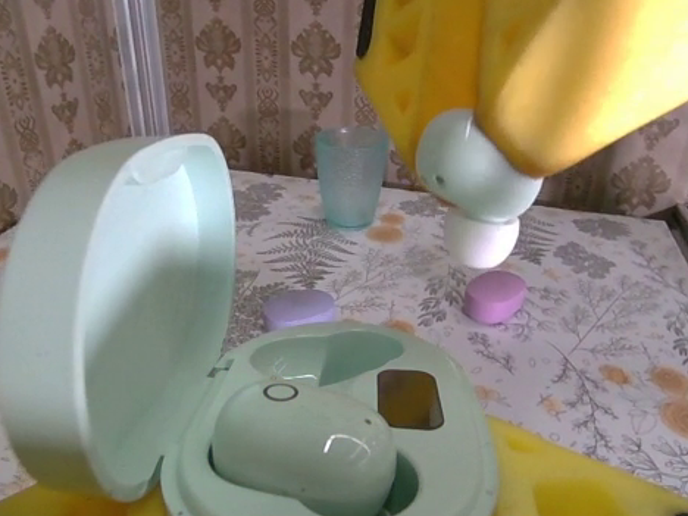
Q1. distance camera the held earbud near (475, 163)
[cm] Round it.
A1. 8

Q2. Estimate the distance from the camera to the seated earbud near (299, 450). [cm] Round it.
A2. 6

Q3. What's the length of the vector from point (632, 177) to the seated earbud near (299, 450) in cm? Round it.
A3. 76

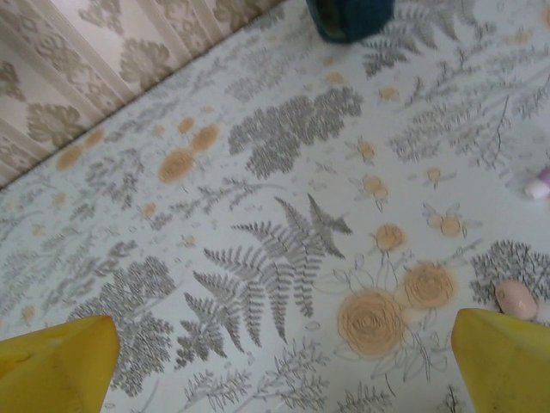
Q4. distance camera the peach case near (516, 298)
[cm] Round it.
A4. 18

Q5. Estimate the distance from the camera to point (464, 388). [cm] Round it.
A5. 17

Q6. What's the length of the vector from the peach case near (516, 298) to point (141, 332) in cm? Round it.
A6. 25

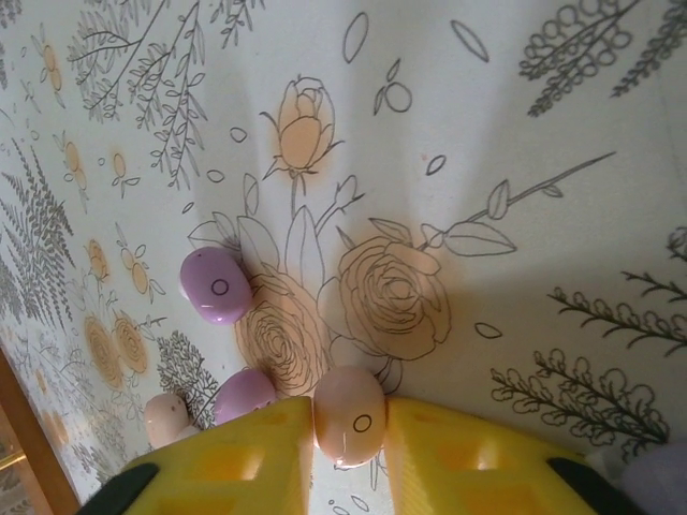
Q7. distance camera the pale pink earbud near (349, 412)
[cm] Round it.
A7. 8

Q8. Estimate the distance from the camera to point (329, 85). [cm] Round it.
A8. 8

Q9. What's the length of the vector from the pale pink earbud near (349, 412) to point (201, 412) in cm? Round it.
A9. 9

